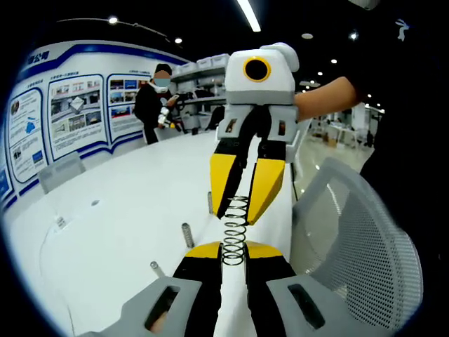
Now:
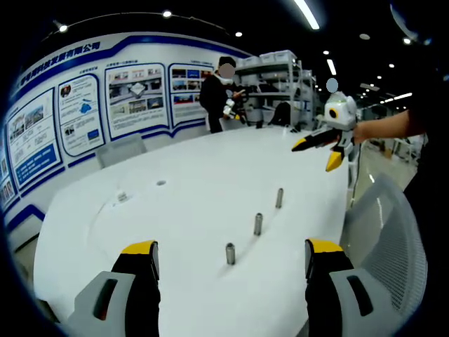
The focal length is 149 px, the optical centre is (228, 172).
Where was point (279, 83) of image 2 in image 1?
[215, 88]
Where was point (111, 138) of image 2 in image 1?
[54, 160]
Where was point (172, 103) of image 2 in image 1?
[110, 117]
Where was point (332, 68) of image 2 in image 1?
hidden
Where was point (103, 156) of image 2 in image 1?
[46, 181]
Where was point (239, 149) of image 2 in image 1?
[172, 158]
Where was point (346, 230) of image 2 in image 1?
[296, 224]
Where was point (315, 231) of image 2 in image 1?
[258, 232]
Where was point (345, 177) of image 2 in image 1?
[287, 170]
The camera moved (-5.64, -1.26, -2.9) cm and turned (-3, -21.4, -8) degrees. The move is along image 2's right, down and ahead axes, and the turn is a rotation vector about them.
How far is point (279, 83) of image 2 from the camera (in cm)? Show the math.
In image 1: (215, 88)
Lens distortion: too large to triangulate
Depth ≈ 205.0 cm
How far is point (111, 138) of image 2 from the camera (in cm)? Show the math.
In image 1: (54, 160)
Lens distortion: too large to triangulate
Depth ≈ 155.7 cm
